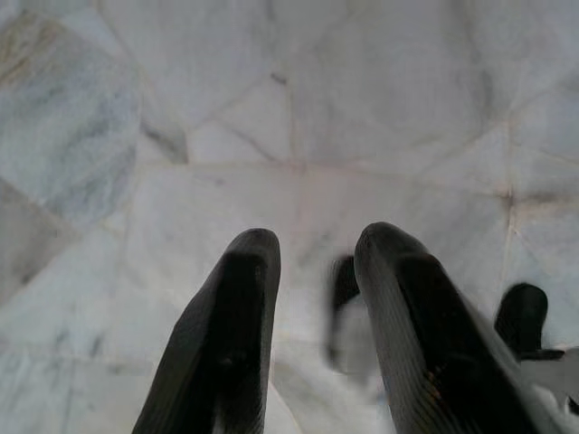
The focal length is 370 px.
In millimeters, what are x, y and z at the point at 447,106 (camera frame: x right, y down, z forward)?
(282, -200, 673)

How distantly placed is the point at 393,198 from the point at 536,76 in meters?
0.338

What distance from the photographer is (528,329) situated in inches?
24.39

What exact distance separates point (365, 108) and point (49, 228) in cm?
66.0

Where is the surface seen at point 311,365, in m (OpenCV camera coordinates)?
(0.034, 0.273, 0.674)

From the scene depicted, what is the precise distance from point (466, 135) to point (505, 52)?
16.9 centimetres

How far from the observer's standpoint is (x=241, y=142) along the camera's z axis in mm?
702

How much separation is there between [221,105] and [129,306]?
1.394 ft

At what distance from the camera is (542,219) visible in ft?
2.115

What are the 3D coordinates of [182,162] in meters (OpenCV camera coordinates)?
(-0.212, -0.103, 0.711)

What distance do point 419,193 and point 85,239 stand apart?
0.644 meters

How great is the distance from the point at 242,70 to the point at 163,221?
0.329m

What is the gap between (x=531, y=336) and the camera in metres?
0.619

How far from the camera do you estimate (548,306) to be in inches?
25.11

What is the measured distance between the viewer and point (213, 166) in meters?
0.705

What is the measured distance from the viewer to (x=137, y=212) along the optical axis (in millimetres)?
716

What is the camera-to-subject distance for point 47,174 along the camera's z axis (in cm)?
74.0

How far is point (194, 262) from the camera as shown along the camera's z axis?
0.703 m
